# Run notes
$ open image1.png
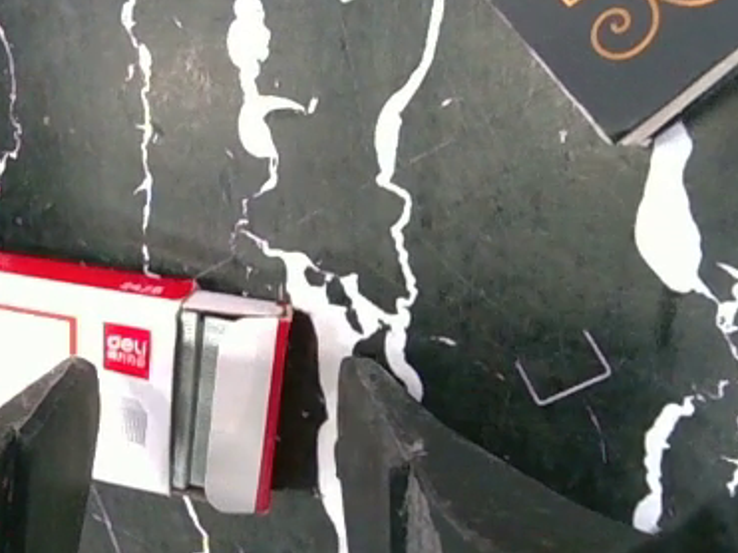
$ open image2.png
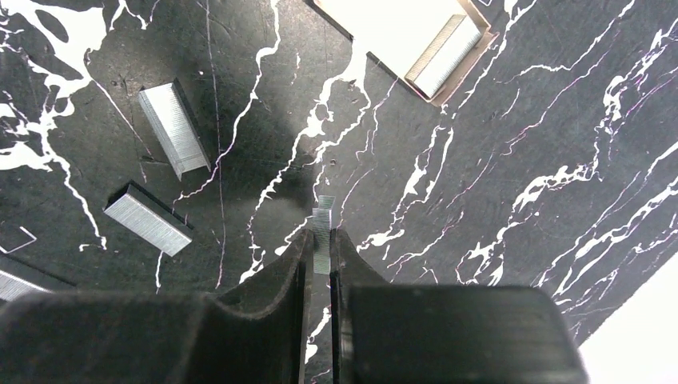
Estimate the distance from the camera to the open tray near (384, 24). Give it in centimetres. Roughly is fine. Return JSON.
{"result_cm": 14}

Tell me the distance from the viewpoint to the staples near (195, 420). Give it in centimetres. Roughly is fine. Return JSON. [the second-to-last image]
{"result_cm": 15}

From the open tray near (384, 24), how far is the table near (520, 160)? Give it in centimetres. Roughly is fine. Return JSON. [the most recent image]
{"result_cm": 12}

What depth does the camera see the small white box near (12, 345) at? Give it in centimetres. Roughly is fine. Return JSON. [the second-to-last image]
{"result_cm": 16}

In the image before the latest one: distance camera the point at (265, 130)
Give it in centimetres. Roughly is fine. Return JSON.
{"result_cm": 15}

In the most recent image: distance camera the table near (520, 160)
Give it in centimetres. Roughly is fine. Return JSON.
{"result_cm": 20}

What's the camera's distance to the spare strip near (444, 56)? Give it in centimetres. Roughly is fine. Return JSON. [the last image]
{"result_cm": 15}

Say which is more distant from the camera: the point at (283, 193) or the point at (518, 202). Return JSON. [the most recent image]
{"result": "point at (518, 202)"}

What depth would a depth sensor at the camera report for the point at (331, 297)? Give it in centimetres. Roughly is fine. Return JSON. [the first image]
{"result_cm": 15}

